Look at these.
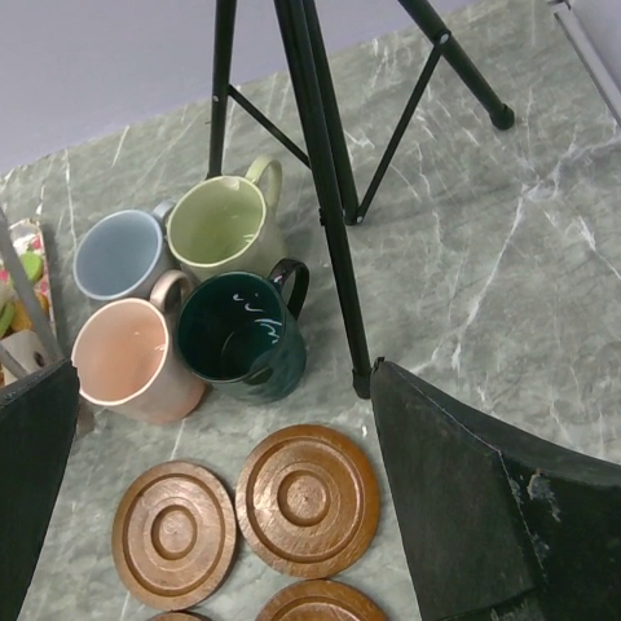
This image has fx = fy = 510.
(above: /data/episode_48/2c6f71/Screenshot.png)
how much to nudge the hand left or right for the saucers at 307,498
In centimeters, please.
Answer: 5.4 cm right.
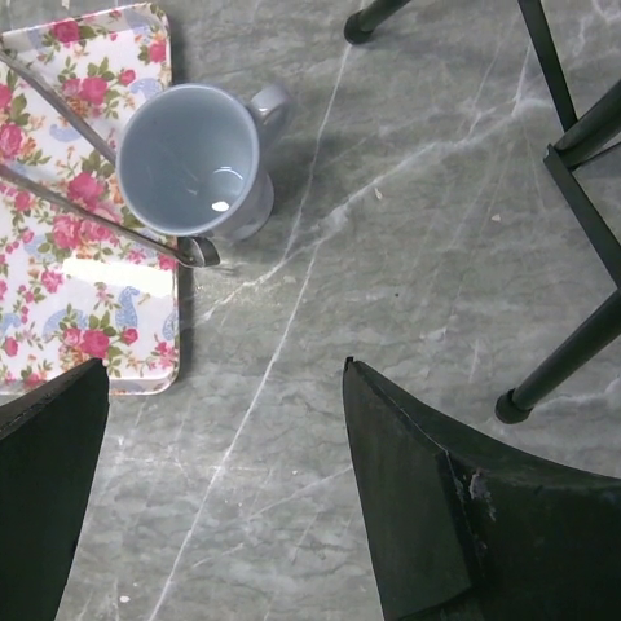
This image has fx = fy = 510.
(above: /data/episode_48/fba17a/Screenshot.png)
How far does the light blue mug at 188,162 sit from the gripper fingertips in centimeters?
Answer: ~20.5 cm.
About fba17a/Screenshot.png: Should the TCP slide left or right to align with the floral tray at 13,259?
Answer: Left.
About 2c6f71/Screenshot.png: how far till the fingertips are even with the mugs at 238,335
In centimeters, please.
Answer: ~18.5 cm.
